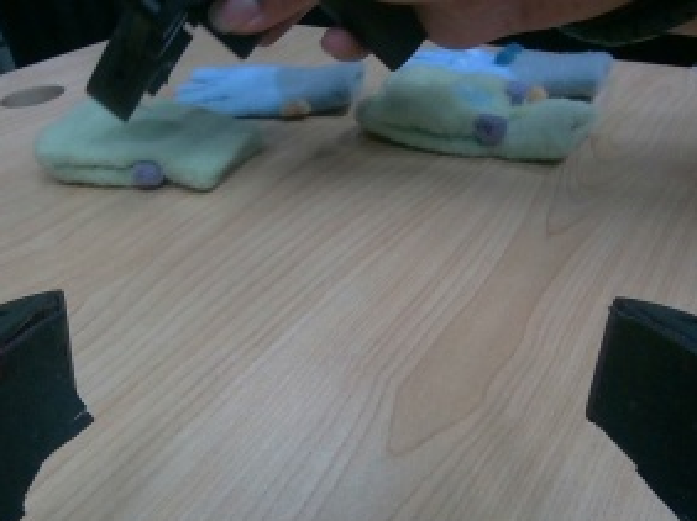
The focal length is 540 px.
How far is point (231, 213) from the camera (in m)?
0.253
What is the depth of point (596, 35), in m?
0.246
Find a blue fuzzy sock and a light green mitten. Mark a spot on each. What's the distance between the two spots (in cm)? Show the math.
Blue fuzzy sock: pixel (243, 92), depth ≈ 35.5 cm
Light green mitten: pixel (181, 144), depth ≈ 27.8 cm
Gap across the image ≈ 6.2 cm
Depth gap = 35.5 - 27.8 = 7.7 cm
Straight-line distance = √(gap across the image² + depth gap²) = √(6.2² + 7.7²) = 9.9 cm
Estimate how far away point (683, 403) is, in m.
0.072
